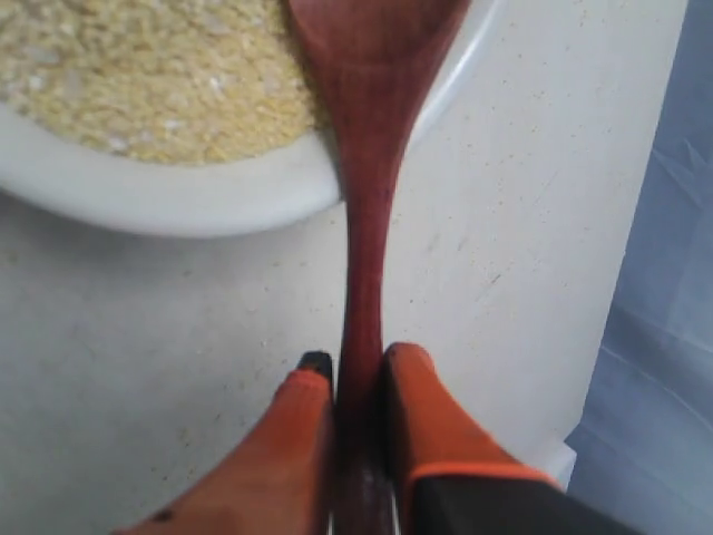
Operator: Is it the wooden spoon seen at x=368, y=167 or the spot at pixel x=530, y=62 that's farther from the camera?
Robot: the spot at pixel x=530, y=62
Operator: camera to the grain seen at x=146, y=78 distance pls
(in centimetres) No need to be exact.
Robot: 9 centimetres
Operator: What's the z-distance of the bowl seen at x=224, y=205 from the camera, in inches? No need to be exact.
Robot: 4 inches
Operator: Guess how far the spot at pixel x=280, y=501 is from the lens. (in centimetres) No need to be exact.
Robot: 7 centimetres
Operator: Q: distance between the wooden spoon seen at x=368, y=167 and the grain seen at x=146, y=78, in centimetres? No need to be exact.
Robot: 4 centimetres
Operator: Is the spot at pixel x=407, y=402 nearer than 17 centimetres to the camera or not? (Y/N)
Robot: Y
